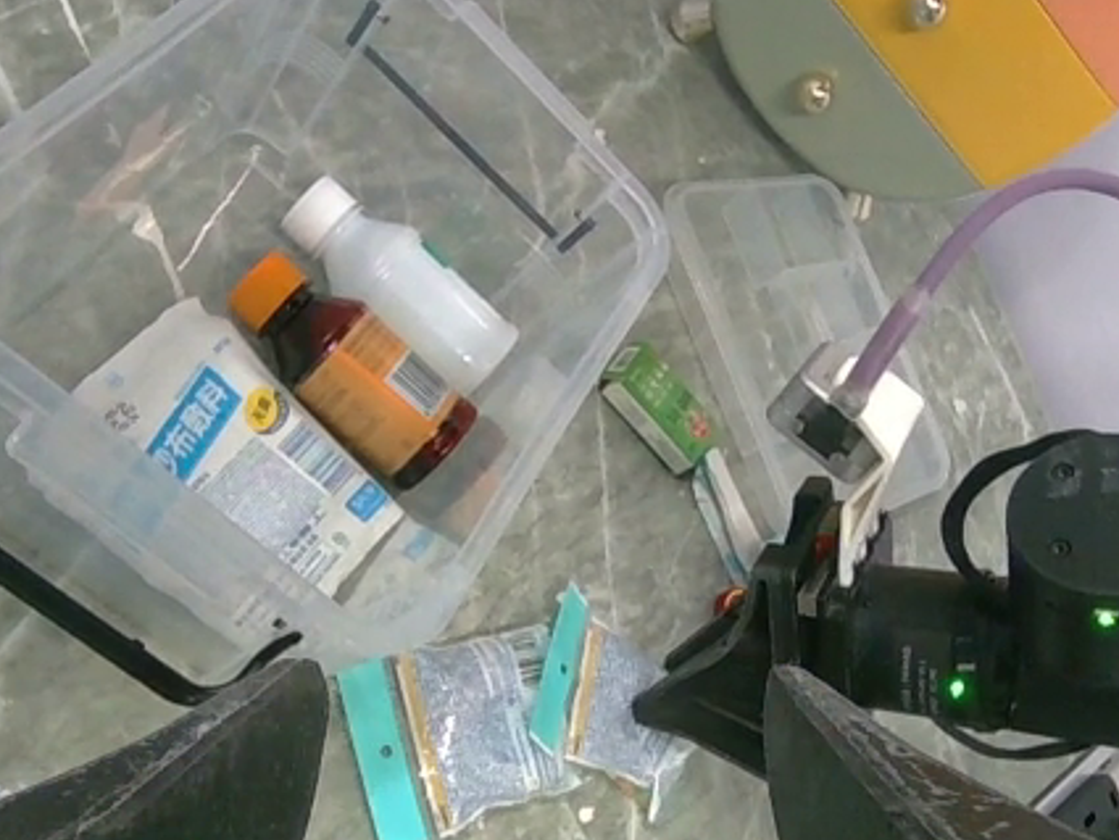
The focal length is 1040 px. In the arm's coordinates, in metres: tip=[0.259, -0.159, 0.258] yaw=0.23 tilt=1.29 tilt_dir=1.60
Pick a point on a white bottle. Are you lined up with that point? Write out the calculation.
White bottle: at (377, 262)
Where the gripper would land if lowered vertically: (160, 829)
Error right in the picture ≈ 0.039 m
Error up in the picture ≈ 0.216 m
Picture right, in the arm's axes = (cos(yaw), sin(yaw)) = (cos(0.23), sin(0.23)) = (0.974, 0.228)
Picture up, in the arm's axes = (-sin(yaw), cos(yaw)) = (-0.228, 0.974)
Move = error right × picture right + error up × picture up = 0.039 × (0.974, 0.228) + 0.216 × (-0.228, 0.974) = (-0.011, 0.219) m
New position = tip + move = (0.259, -0.159) + (-0.011, 0.219) = (0.248, 0.060) m
Length of the move = √((-0.011)² + 0.219²) = 0.219 m
Lined up (within 0.02 m)? 0.219 ≥ 0.02, so no
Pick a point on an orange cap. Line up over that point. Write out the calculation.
Orange cap: at (277, 277)
Where the gripper would land if lowered vertically: (160, 829)
Error right in the picture ≈ 0.004 m
Error up in the picture ≈ 0.196 m
Picture right, in the arm's axes = (cos(yaw), sin(yaw)) = (cos(0.23), sin(0.23)) = (0.974, 0.228)
Picture up, in the arm's axes = (-sin(yaw), cos(yaw)) = (-0.228, 0.974)
Move = error right × picture right + error up × picture up = 0.004 × (0.974, 0.228) + 0.196 × (-0.228, 0.974) = (-0.041, 0.192) m
New position = tip + move = (0.259, -0.159) + (-0.041, 0.192) = (0.218, 0.033) m
Length of the move = √((-0.041)² + 0.192²) = 0.196 m
Lined up before moving (within 0.02 m)? 0.196 ≥ 0.02, so no
